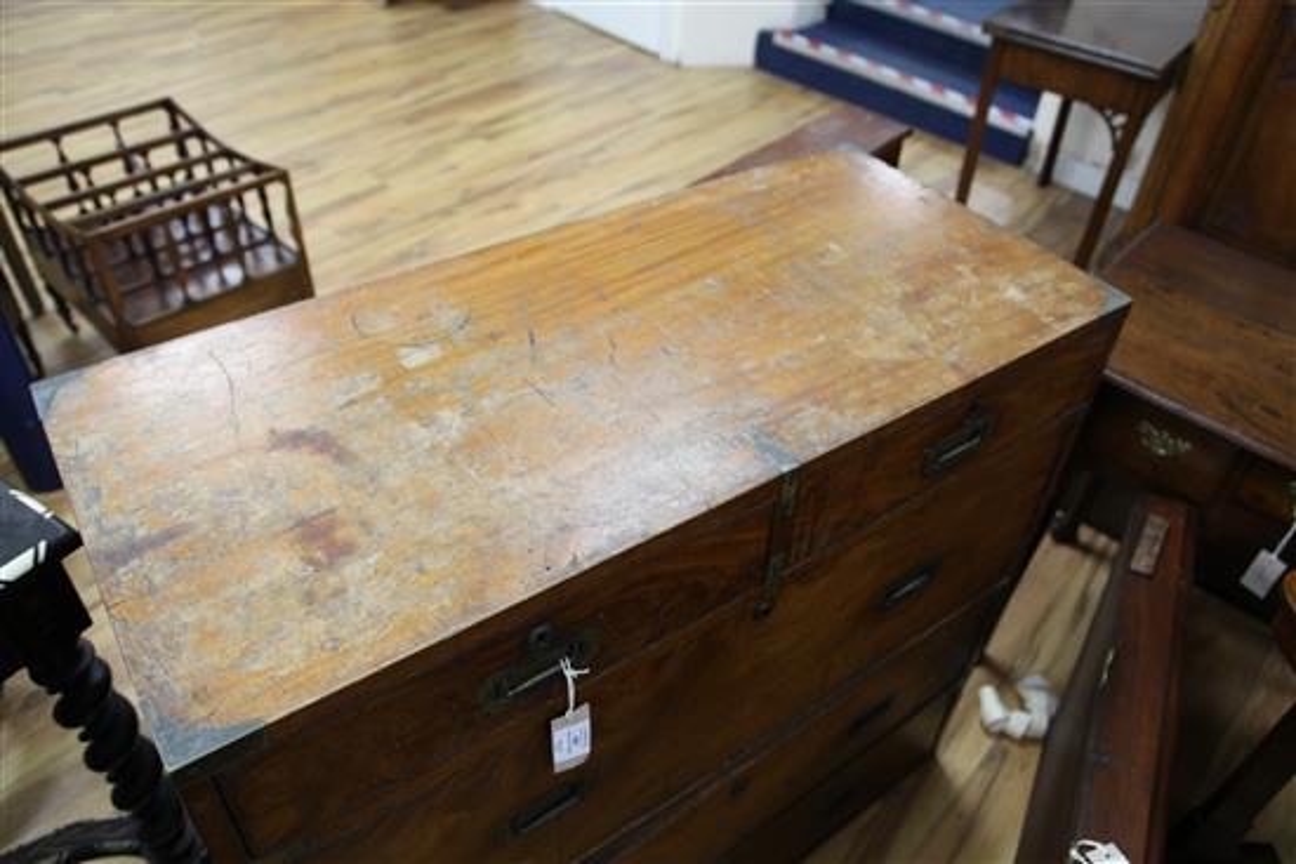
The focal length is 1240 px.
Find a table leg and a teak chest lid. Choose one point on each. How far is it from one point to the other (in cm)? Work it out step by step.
Table leg: pixel (979, 121), depth ≈ 300.2 cm
Teak chest lid: pixel (512, 427), depth ≈ 114.7 cm
Difference across the image ≈ 119.3 cm
Depth difference = 300.2 - 114.7 = 185.5 cm
Distance = √(difference across the image² + depth difference²) = √(119.3² + 185.5²) = 220.6 cm
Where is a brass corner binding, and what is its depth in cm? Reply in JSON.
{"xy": [778, 545], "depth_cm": 120.8}
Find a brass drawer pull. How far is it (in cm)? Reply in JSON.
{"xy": [538, 665], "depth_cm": 106.7}
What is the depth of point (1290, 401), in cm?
168.7
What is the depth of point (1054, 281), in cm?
139.0
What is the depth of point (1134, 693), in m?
1.410
